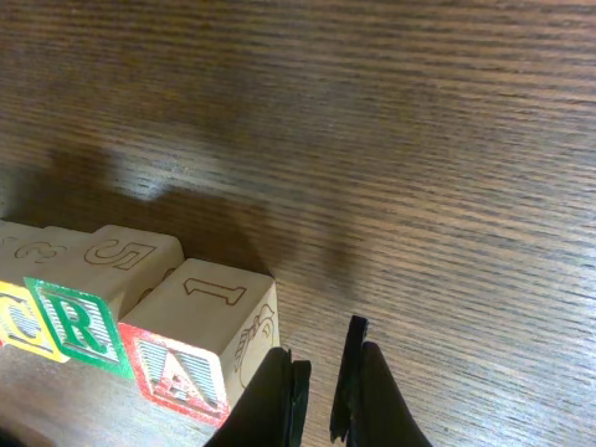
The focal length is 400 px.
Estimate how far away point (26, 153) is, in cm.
13.2
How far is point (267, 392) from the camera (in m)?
0.067
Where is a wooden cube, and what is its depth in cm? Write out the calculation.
Location: (22, 258)
Endpoints: (12, 345), (31, 233)
Size in pixels = √((31 − 12)² + (345 − 233)²) = 114 px
True size ≈ 3.7 cm
Distance = focal length × true size / size in pixels = 400 × 3.7 / 114 = 13.0 cm
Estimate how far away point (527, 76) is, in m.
0.070
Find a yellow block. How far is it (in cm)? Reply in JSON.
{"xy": [4, 297], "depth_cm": 11.9}
